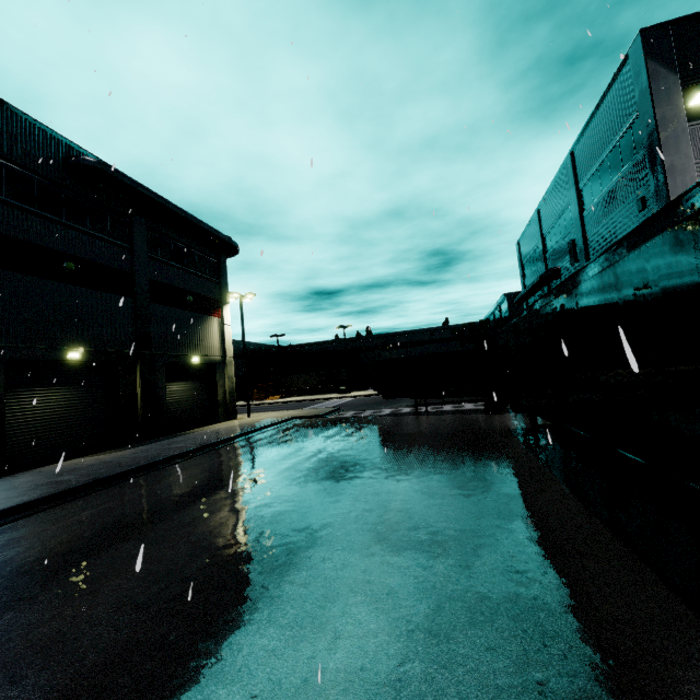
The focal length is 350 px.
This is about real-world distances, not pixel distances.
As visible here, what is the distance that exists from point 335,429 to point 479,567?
1432 cm

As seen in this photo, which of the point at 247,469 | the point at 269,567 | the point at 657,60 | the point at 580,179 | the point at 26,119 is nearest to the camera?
the point at 269,567

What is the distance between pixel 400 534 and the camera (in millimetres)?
5879

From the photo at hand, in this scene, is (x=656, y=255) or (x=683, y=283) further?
(x=656, y=255)

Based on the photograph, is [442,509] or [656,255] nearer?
[656,255]

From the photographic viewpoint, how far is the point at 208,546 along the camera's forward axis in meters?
6.11

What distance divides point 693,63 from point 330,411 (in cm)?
2536

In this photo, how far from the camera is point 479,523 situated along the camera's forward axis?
601 cm

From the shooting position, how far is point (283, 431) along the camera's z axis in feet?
64.9

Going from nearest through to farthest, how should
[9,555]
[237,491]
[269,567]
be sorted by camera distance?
[269,567]
[9,555]
[237,491]

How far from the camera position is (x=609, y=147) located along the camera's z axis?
684 inches

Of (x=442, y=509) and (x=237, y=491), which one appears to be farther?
(x=237, y=491)

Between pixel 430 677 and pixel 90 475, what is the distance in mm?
12781

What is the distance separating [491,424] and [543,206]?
71.3ft

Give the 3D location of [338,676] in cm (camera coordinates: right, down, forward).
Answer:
(-10, 298, 319)

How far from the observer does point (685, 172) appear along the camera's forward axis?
13.2m

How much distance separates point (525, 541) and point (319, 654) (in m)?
3.43

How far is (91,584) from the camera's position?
5207 millimetres

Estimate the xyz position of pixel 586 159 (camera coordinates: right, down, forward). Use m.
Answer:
(13.47, -10.86, 19.91)

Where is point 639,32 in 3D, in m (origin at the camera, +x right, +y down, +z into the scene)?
(11.45, -12.57, 13.85)

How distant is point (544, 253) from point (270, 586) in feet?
104

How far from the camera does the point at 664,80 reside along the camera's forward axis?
1350 centimetres

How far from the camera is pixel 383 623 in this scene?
3811mm
